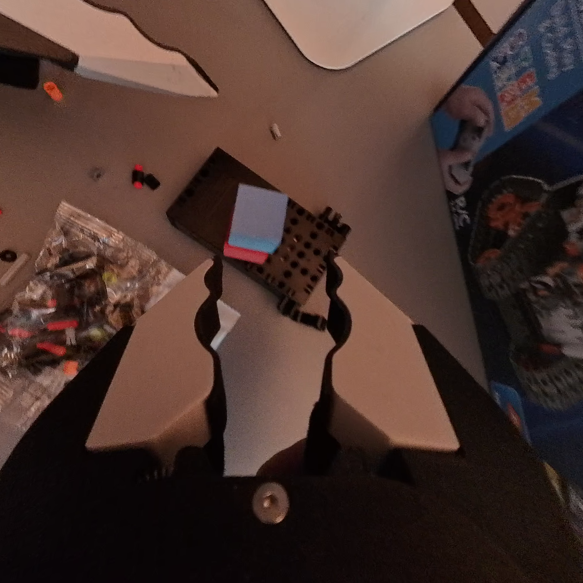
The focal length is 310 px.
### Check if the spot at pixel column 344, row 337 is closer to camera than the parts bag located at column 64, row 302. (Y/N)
Y

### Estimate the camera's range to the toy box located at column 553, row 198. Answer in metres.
about 0.174 metres

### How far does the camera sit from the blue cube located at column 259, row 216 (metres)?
about 0.151 metres

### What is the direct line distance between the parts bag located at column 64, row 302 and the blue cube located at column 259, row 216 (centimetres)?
about 13.3 centimetres

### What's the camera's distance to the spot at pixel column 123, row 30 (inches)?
about 4.7 inches

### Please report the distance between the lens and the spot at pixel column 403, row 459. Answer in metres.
about 0.062 metres

